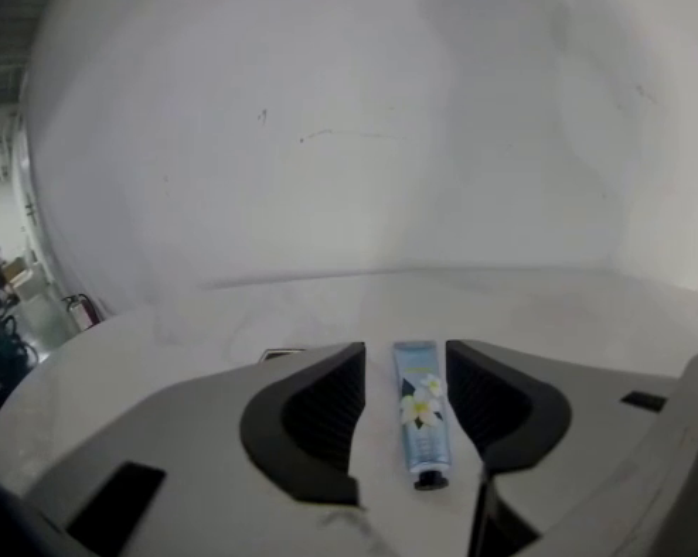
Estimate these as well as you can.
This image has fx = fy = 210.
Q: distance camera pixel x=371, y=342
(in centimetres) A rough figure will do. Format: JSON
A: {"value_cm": 19}
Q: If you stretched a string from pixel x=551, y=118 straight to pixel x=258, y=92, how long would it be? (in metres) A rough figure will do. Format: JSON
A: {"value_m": 0.37}
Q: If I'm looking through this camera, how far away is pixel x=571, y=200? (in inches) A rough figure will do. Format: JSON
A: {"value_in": 7}
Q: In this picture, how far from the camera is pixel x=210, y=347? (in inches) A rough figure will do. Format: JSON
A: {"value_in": 8}
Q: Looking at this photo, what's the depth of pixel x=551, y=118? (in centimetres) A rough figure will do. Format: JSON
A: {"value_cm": 14}
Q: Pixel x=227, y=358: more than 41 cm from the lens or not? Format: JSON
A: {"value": false}
